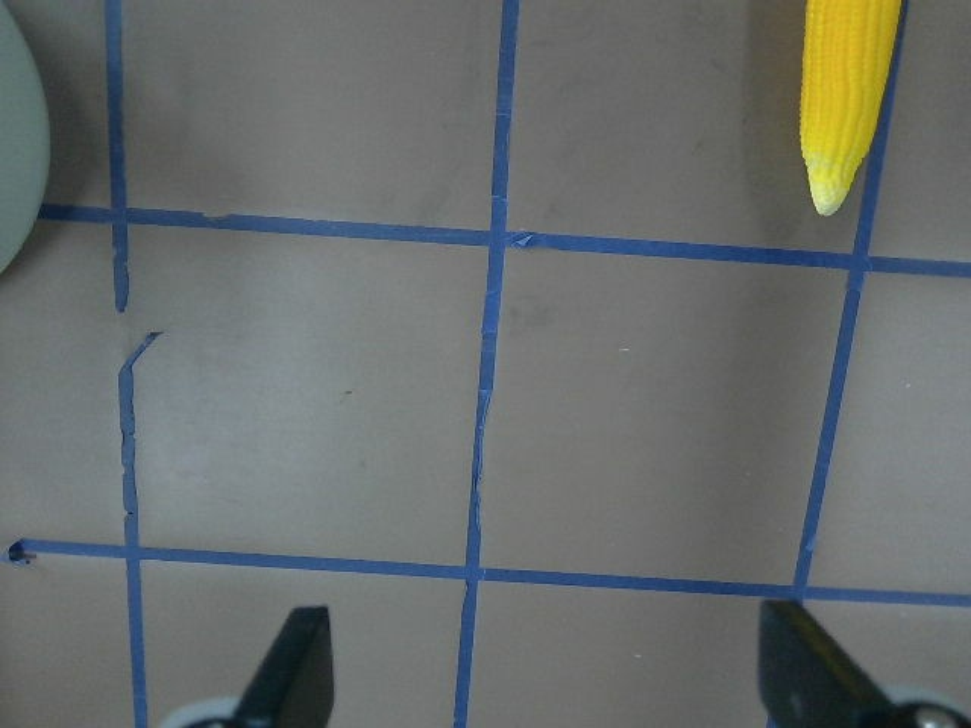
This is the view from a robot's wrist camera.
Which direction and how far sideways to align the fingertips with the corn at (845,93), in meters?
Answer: 0.184m to the right
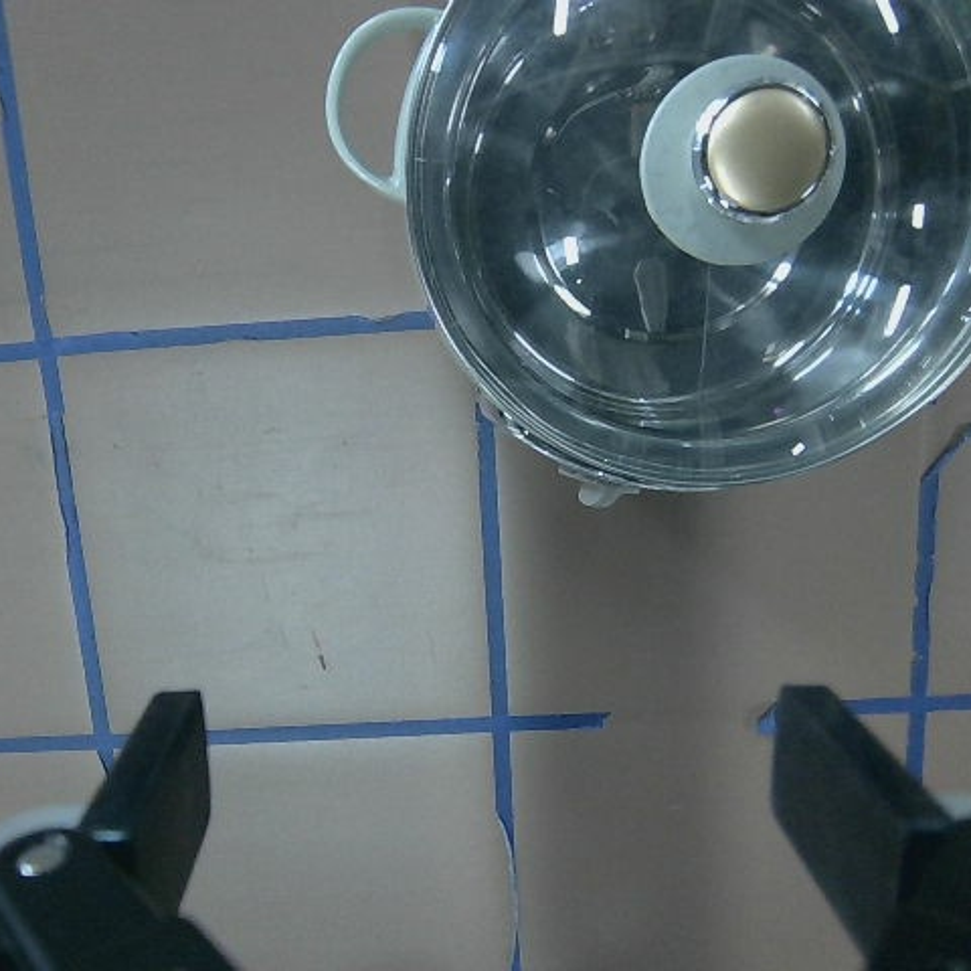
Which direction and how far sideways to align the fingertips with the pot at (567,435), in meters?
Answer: 0.042m to the right
